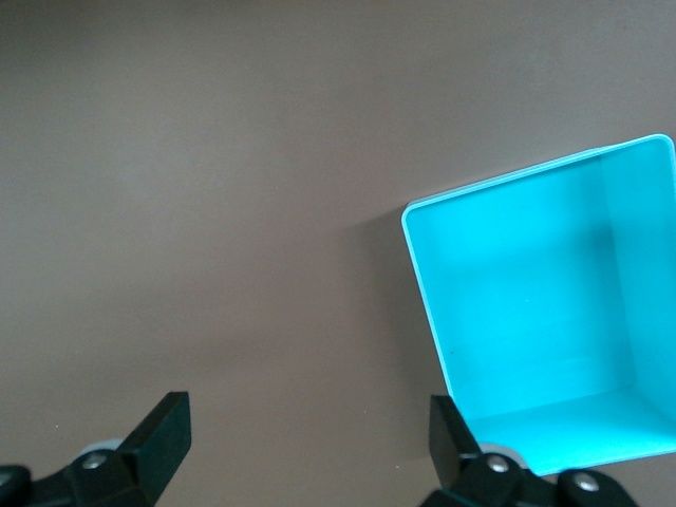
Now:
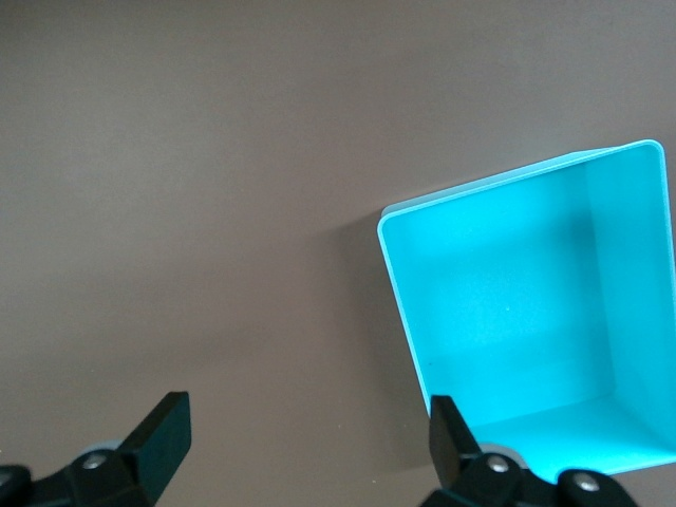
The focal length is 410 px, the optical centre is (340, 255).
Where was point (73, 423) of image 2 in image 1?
[119, 402]
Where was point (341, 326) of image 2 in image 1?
[367, 315]
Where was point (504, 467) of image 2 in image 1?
on the gripper
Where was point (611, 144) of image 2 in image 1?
[627, 141]
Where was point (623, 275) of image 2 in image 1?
[640, 266]
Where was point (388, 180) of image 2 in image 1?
[412, 176]
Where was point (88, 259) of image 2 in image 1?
[137, 250]
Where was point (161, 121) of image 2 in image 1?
[205, 124]
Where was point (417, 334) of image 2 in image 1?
[440, 323]
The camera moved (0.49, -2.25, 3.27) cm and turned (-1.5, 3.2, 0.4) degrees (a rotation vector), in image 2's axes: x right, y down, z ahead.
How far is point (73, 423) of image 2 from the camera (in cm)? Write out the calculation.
Match in image 1: (119, 402)
Lens distortion: small
Without the rotation = (119, 402) rotated by (1.5, -3.2, -0.4) degrees = (92, 396)
Parallax in y = 396 − 423 = -27 px
Pixels from centre = 396 − 255 = 141 px
Depth = (focal length × move down − pixels from centre × move ahead) / parallax = (410 × (-2.25) − 141 × 3.27) / (-27) = (-922.5 − 461.07) / (-27) = -1383.57 / (-27) = 51.2 cm
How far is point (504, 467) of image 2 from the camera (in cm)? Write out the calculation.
Match in image 1: it moves with the camera, so can't triangulate
Depth by eye ≈ 10.1 cm
